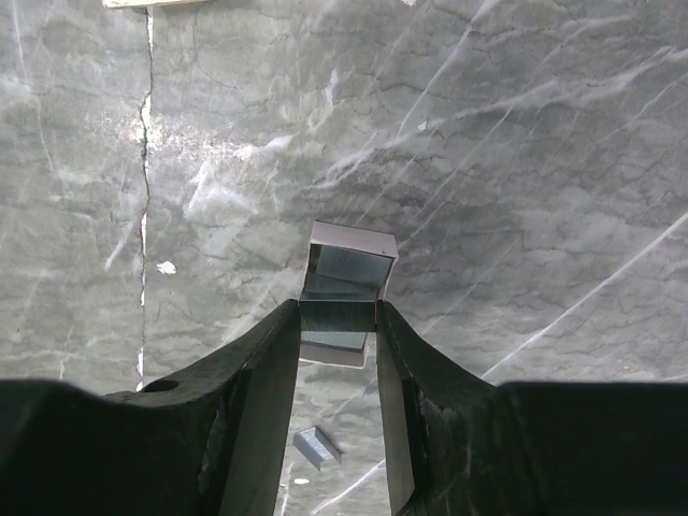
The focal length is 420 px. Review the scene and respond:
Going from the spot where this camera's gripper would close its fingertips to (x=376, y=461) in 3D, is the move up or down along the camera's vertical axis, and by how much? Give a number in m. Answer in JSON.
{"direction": "down", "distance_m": 0.089}

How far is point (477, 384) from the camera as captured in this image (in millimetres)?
76

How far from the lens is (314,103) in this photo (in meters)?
0.130

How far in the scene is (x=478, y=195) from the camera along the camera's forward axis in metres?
0.146

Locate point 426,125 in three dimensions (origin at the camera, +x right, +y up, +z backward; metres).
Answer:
(0.023, 0.041, -0.134)

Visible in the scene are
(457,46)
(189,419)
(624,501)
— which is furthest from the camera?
(457,46)

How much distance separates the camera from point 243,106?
130mm

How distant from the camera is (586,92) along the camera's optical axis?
13.0 centimetres

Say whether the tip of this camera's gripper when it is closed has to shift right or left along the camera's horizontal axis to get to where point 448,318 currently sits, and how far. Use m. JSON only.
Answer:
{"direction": "right", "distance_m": 0.045}

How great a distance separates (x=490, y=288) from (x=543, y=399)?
0.455 feet

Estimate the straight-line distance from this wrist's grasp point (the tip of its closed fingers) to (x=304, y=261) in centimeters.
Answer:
2.2

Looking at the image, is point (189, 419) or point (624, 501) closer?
point (624, 501)

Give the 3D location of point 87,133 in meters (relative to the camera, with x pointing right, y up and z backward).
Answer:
(-0.084, 0.039, -0.133)

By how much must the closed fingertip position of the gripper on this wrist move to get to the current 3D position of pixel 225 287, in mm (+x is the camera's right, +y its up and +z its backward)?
(-44, 6, -14)

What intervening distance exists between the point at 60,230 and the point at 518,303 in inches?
6.88

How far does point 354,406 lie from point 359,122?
5.15 inches

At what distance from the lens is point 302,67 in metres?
0.124

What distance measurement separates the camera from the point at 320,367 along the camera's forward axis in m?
0.185

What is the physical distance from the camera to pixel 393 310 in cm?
13.0

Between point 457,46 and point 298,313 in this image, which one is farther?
point 298,313

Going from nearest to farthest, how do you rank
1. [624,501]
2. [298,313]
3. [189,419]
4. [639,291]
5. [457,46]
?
[624,501] → [189,419] → [457,46] → [298,313] → [639,291]

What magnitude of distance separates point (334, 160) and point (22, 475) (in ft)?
0.390

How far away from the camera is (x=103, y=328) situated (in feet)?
0.565

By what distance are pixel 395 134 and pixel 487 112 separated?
0.030m

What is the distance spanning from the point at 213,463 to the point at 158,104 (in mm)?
109

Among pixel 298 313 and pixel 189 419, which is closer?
pixel 189 419

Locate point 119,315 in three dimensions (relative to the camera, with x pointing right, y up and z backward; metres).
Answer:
(-0.093, -0.024, -0.169)
